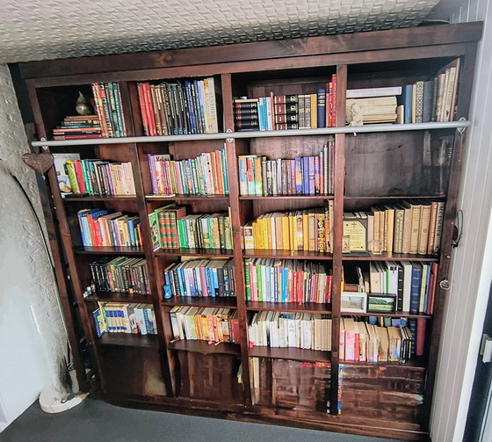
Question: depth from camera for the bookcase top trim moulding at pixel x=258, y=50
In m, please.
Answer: 1.65

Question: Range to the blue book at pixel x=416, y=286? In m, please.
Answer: 1.85

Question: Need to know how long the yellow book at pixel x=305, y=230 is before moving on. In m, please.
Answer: 0.23

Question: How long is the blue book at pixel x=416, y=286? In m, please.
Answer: 0.27

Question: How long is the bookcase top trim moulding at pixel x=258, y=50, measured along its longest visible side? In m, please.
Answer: 2.20

